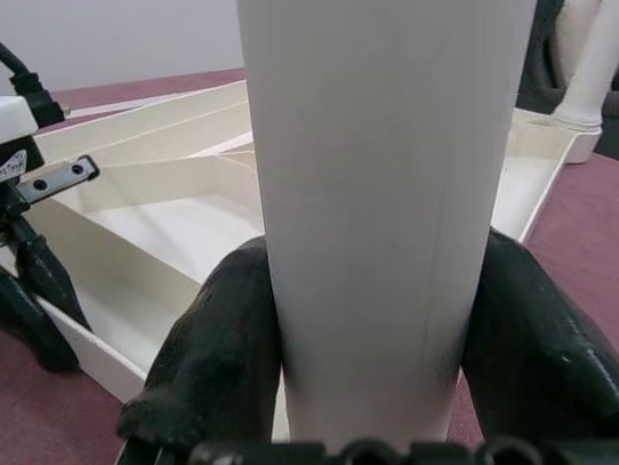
### Where along the depth axis is the round leg near (379,155), counting from the camera (inches)? A rough figure will do.
2 inches.

### Where along the depth axis is the spot at (393,80), counting from the camera (inches)? A rough figure will do.
2 inches.

### Where along the depth axis is the spot at (394,417), counting from the camera (inches)? A rough figure will do.
3 inches.

### Where along the depth axis is the spot at (364,370), counting from the camera (inches)? A rough figure will do.
3 inches.

